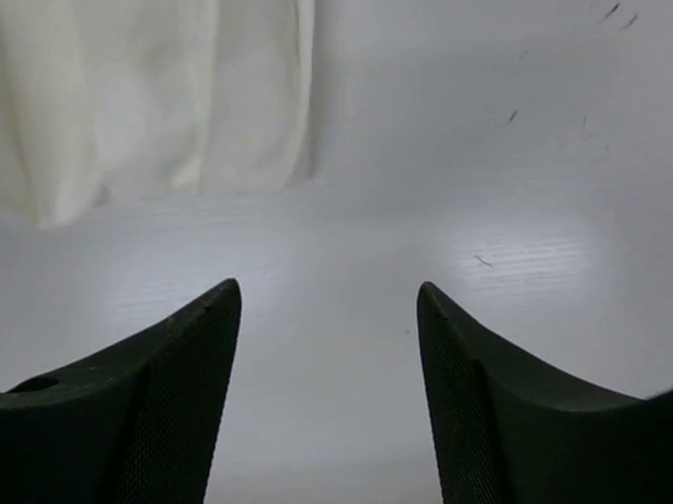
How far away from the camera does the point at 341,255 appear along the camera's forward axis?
1.112 ft

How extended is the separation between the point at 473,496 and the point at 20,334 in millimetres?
352

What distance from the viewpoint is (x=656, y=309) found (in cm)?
37.2

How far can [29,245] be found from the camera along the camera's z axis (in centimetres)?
32.4

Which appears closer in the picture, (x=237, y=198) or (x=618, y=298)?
(x=237, y=198)

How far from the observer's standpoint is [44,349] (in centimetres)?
35.3

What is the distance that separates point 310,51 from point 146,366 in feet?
0.747

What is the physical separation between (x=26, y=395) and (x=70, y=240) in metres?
0.281

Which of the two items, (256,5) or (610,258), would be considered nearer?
(256,5)

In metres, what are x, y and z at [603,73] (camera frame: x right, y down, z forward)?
(0.162, -0.108, 0.302)

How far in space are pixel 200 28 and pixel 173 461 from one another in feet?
0.703

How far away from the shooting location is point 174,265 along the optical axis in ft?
1.096

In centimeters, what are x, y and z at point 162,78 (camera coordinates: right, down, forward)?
(-8.5, -8.5, 25.0)

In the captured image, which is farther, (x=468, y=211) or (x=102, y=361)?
(x=468, y=211)

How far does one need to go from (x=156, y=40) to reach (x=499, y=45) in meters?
0.189

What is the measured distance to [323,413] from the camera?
1.278ft

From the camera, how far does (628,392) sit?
401mm

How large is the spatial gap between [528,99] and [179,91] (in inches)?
7.94

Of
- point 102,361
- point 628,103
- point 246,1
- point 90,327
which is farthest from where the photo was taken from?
point 90,327

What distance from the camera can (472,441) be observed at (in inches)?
3.30

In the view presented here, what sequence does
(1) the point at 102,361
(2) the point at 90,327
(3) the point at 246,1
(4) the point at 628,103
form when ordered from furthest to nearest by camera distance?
1. (2) the point at 90,327
2. (4) the point at 628,103
3. (3) the point at 246,1
4. (1) the point at 102,361

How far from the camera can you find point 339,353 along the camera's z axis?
36.9 cm

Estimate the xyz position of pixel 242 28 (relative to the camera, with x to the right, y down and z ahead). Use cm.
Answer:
(-4.7, -11.2, 25.4)
